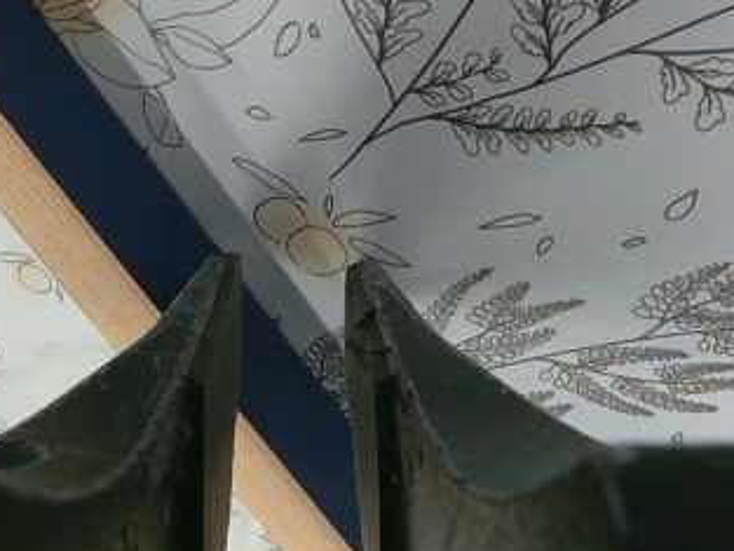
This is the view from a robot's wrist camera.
Farther one, the spot at column 263, row 230 or the spot at column 139, row 383?
Answer: the spot at column 263, row 230
Between the spot at column 205, row 502 and the spot at column 294, row 369, what's closest to the camera?
Answer: the spot at column 205, row 502
The spot at column 324, row 137 — depth?
Answer: approximately 5.5 in
Is the spot at column 697, row 345 less than 7 in out from the lens?
Answer: yes
distance from camera to the spot at column 538, row 460?
Answer: approximately 3.0 in
Measure the spot at column 324, row 137 to the spot at column 294, row 369, straight line.
Answer: approximately 1.9 in
Length of the straight line joining the spot at column 205, row 502 and the spot at column 139, row 383?
Answer: approximately 0.6 in
Estimate the distance that separates the spot at column 263, row 230 and the spot at column 697, row 345.
Answer: approximately 2.7 in
